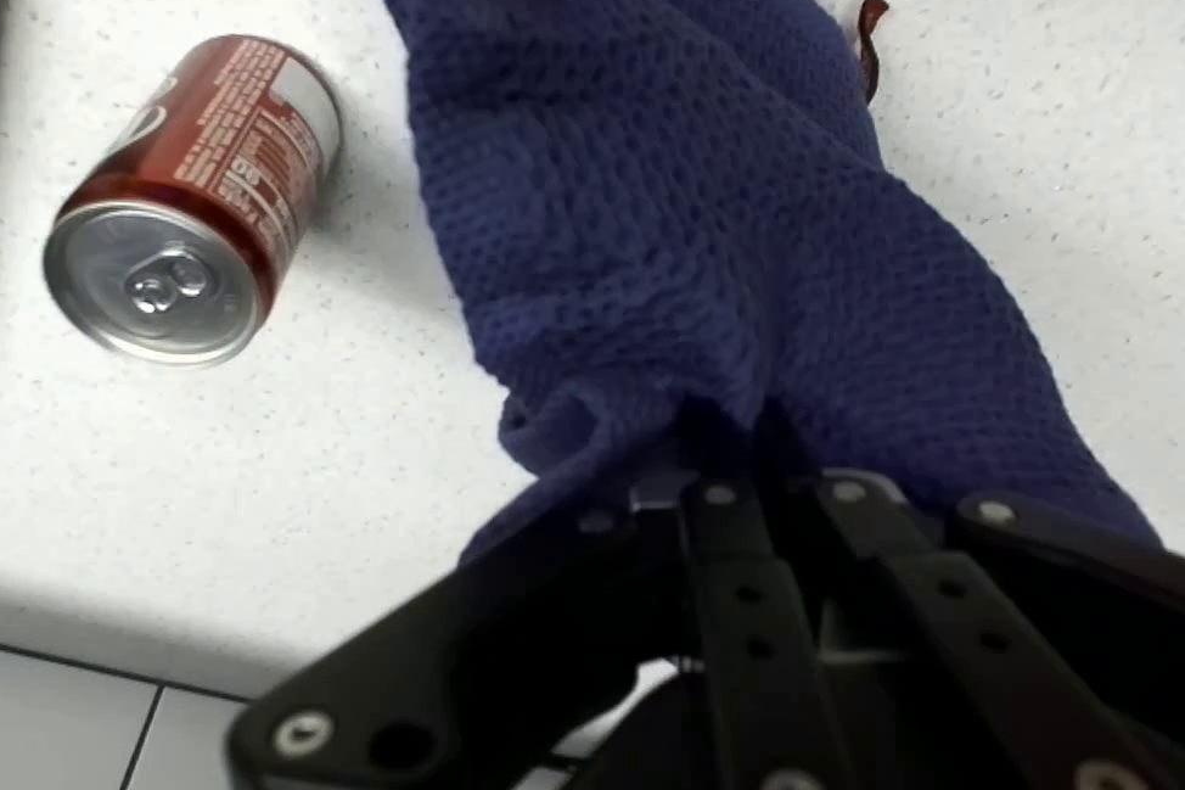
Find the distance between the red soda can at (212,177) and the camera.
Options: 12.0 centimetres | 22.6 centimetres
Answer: 22.6 centimetres
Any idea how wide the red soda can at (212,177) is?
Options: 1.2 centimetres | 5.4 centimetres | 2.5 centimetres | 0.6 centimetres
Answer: 5.4 centimetres
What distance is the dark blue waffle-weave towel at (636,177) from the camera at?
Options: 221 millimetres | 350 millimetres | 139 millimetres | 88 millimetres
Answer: 139 millimetres
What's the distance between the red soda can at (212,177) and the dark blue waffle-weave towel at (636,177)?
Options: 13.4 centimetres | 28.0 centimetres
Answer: 13.4 centimetres
